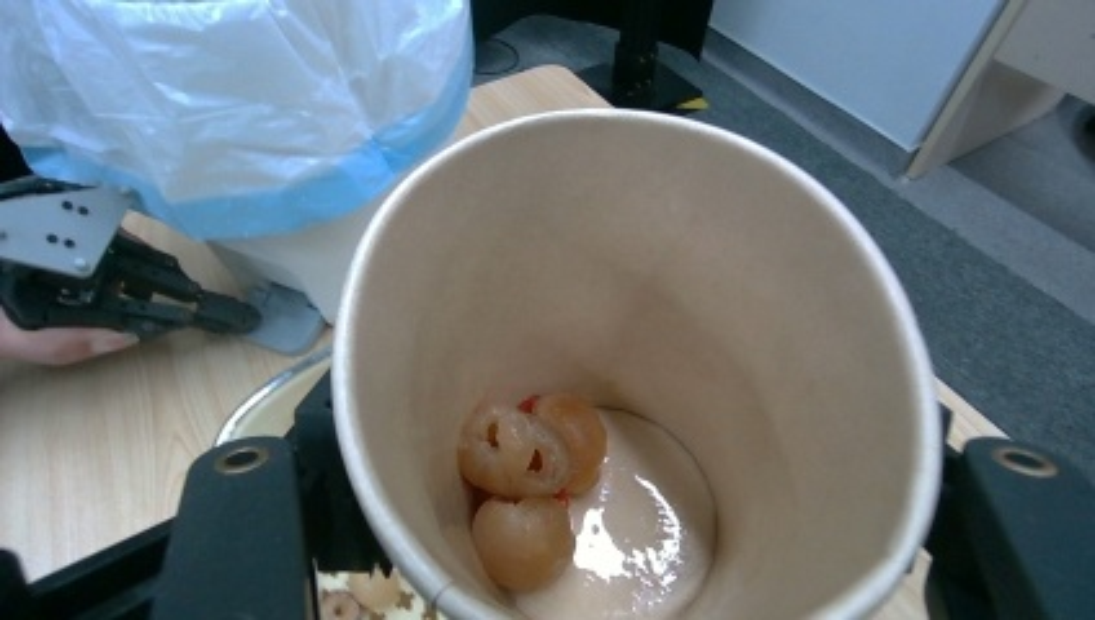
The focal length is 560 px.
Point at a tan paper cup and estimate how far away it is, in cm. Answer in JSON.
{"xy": [605, 257], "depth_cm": 12.2}
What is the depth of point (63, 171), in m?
0.346
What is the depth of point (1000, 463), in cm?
6.4
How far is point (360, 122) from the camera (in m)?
0.297
